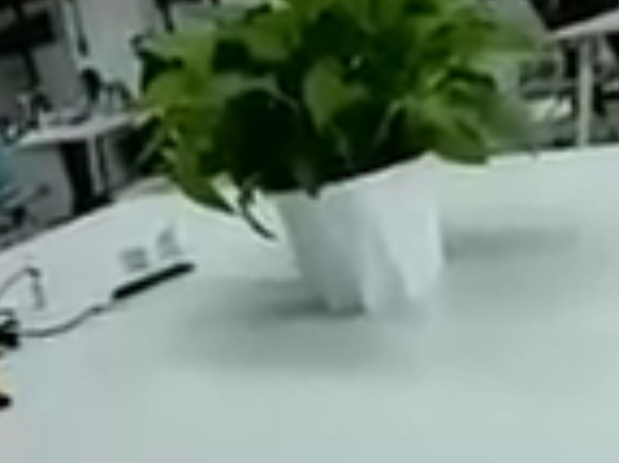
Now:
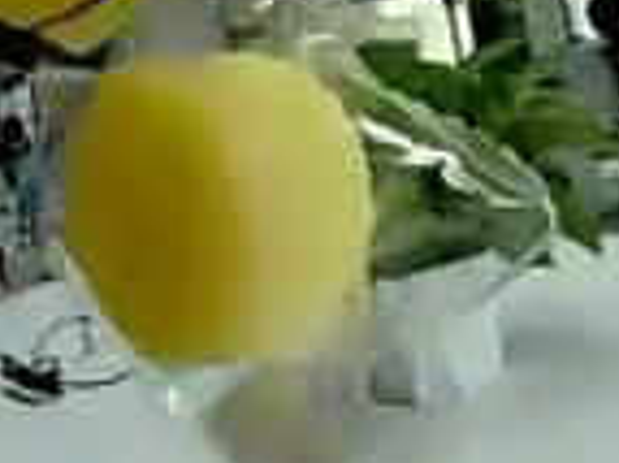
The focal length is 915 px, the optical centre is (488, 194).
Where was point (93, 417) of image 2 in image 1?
[54, 353]
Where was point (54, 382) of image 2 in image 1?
[10, 334]
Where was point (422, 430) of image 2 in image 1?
[373, 331]
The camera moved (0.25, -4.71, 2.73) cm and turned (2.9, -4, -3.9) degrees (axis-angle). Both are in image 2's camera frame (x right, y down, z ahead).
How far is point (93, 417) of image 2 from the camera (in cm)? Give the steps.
In image 1: (54, 353)
Lens distortion: too large to triangulate
Estimated depth ≈ 90.6 cm
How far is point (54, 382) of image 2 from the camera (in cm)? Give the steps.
In image 1: (10, 334)
Lens distortion: too large to triangulate
Estimated depth ≈ 99.4 cm
